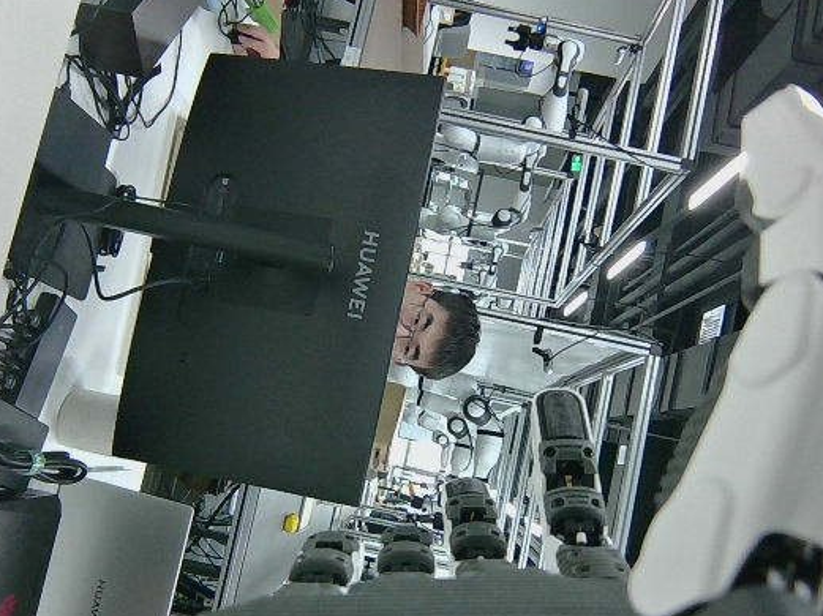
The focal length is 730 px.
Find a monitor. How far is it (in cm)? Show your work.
Pixel: (269, 280)
Opposite edges: (235, 478), (318, 65)
Size in pixels = √((318 − 235)² + (478 − 65)²) = 421 px
Real size ≈ 50.9 cm
Distance = focal length × real size / size in pixels = 730 × 50.9 / 421 = 88.3 cm
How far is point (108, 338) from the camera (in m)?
1.017
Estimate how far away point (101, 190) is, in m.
0.876
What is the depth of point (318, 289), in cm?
84.1
